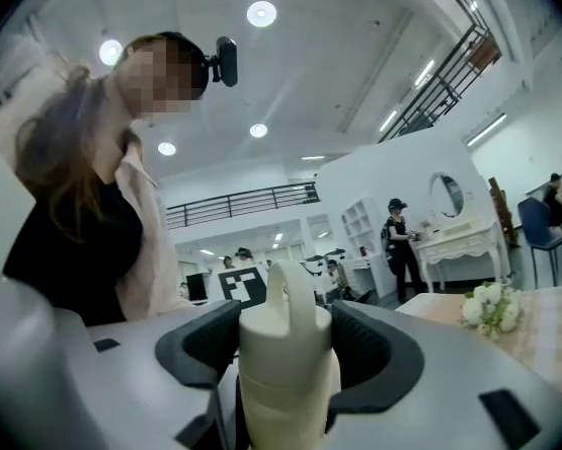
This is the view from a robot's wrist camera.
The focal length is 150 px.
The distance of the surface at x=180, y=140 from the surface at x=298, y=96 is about three hundred thirty-seven centimetres.
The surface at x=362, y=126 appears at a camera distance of four hundred twenty-one centimetres.
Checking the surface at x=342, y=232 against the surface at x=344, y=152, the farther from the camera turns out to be the surface at x=344, y=152.
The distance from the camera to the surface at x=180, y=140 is three hundred fifty-one centimetres.
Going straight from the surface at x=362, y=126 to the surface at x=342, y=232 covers three hundred seventy-nine centimetres.
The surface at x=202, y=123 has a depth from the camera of three hundred thirty-two centimetres.
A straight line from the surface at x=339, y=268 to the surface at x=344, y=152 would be four hundred twenty-nine centimetres long.
